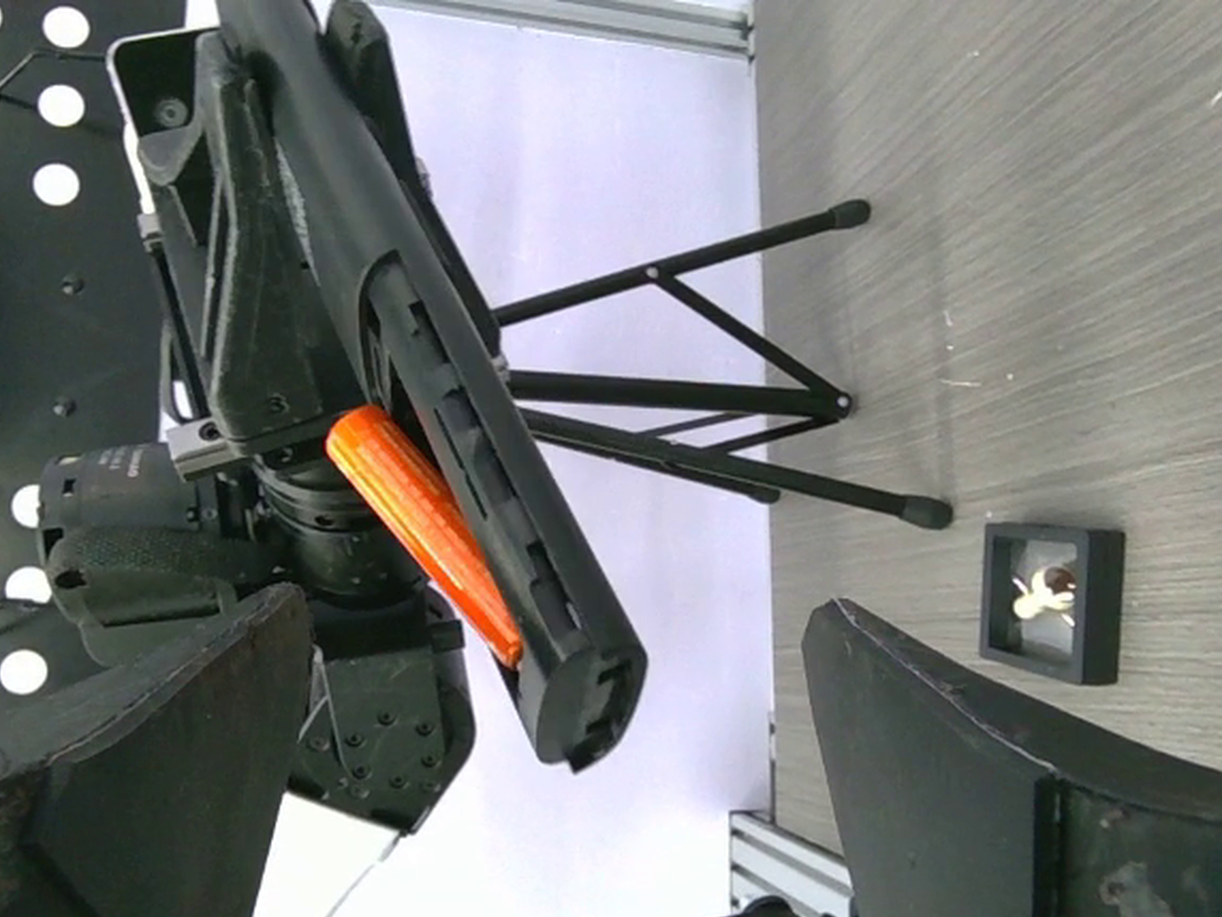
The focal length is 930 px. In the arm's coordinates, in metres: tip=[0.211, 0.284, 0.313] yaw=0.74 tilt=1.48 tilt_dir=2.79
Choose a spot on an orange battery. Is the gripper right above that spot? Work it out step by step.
Orange battery: at (424, 535)
Going straight down, the gripper lands: right of the image
Gap right in the image ≈ 0.027 m (measured in the arm's xy plane; from this camera angle, the point appears left of the landing spot)
Gap up in the image ≈ 0.008 m
Image right, in the arm's axes = (cos(yaw), sin(yaw)) = (cos(0.74), sin(0.74)) = (0.738, 0.674)
Image up, in the arm's axes = (-sin(yaw), cos(yaw)) = (-0.674, 0.738)
Move = gap right × image right + gap up × image up = 0.027 × (0.738, 0.674) + 0.008 × (-0.674, 0.738) = (0.015, 0.024) m
Target = tip + move = (0.211, 0.284) + (0.015, 0.024) = (0.226, 0.308) m
Distance to move = √(0.015² + 0.024²) = 0.028 m
Lined up (within 0.02 m)? 0.028 ≥ 0.02, so no
